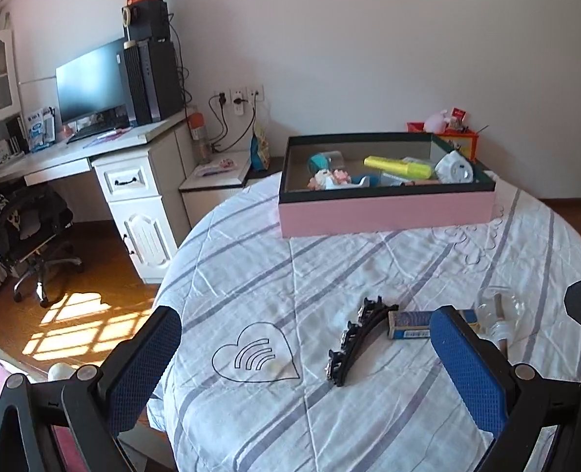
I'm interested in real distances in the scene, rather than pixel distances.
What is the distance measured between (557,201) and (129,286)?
2.88m

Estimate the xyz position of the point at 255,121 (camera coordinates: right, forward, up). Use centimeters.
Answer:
(-17.9, 142.4, 57.2)

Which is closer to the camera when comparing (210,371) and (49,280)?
(210,371)

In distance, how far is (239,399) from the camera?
19.3 cm

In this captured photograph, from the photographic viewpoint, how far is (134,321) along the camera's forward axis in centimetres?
119.6

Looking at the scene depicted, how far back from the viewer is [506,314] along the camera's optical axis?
0.21 meters

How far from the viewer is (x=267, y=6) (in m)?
1.13

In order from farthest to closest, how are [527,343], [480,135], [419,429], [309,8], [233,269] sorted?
[480,135] → [309,8] → [233,269] → [527,343] → [419,429]

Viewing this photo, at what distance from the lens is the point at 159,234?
4.020 ft

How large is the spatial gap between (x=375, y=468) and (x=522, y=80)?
1.96 metres

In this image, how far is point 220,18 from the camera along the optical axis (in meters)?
1.17

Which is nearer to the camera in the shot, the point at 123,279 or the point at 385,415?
the point at 385,415

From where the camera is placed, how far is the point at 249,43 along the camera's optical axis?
124.1 cm

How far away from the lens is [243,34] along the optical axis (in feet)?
3.99

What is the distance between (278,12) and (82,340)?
70.81 inches

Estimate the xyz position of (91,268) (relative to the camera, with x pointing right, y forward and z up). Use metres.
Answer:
(-1.222, 1.543, -0.213)

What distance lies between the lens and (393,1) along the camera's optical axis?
1073mm

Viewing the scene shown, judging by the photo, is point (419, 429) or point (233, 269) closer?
point (419, 429)

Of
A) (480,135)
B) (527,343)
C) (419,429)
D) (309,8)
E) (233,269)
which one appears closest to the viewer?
(419,429)

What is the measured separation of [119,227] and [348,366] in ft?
4.29

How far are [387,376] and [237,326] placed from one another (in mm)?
132

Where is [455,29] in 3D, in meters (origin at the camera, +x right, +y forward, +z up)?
(0.843, 1.105, 1.060)

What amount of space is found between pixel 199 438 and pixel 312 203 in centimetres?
26.5
